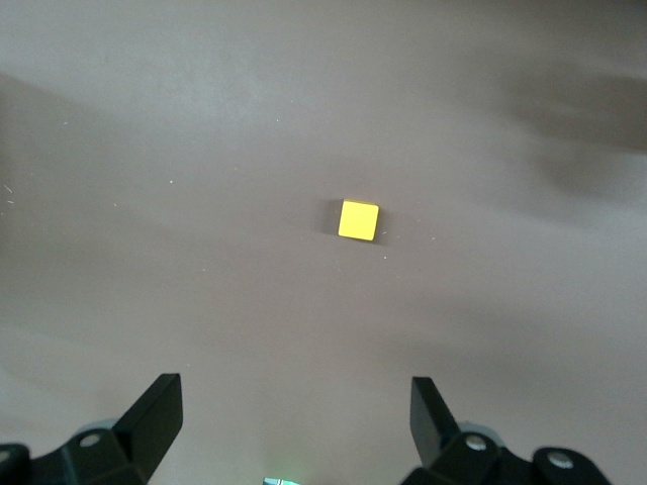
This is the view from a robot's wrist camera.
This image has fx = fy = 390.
- Tell me the depth offset from the point at <428, 164> to the point at <346, 450>. Give it in centimeters. Roughly is fine.
- 10 centimetres
- What is the true 3D distance from the block at <358, 220> to the point at <428, 164>, in centimeters? Roughly is fine.
- 13 centimetres
- For this image, determine the depth of the point at <76, 195>. Give it in centimeters. Roughly is fine.
- 63 centimetres
- What's the range from the camera to the block at <358, 220>, in centimeters? Roughly is fine.
- 57 centimetres
- i need the depth for the point at <568, 122>
Give it in centimeters. Roughly is fine.
- 55 centimetres
